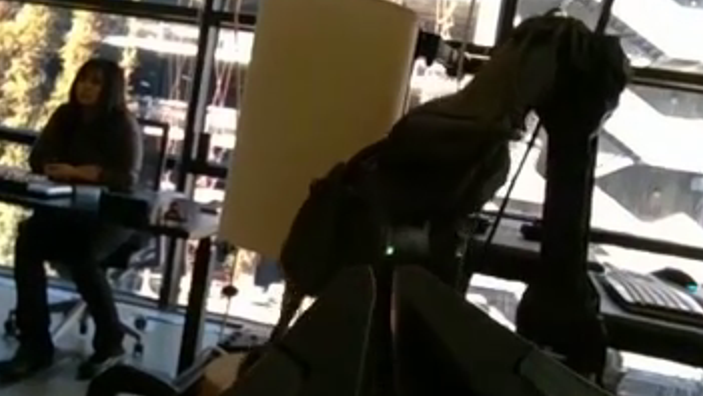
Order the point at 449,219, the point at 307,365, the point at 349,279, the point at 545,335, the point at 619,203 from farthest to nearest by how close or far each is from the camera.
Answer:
the point at 619,203, the point at 545,335, the point at 449,219, the point at 349,279, the point at 307,365

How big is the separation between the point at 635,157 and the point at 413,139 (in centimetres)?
313.2

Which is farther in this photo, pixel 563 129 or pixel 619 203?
pixel 619 203

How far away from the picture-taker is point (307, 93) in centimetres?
58.8

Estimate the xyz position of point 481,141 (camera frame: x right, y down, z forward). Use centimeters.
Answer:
(8.2, -3.6, 41.6)

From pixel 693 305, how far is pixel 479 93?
95.5 centimetres

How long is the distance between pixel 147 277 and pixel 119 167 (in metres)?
0.911

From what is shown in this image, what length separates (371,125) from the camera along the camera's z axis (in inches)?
23.83

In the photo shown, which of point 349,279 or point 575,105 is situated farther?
point 575,105

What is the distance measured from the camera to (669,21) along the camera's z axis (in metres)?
3.182

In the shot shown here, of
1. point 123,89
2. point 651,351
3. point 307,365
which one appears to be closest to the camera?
point 307,365

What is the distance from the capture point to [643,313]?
112.2 centimetres

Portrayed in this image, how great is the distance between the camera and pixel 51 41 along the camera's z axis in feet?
11.514

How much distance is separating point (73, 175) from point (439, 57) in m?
1.887

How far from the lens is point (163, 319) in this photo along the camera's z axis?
10.741ft

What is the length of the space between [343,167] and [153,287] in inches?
126.54

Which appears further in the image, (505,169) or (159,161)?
(159,161)

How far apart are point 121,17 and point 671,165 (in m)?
2.948

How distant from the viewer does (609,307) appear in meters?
1.151

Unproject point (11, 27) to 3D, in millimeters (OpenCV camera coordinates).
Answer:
(-1929, -968, 3530)

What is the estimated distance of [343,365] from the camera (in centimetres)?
7.0

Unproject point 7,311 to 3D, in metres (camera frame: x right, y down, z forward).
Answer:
(-1.759, 0.578, 3.218)

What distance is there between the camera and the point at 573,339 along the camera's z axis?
671 mm
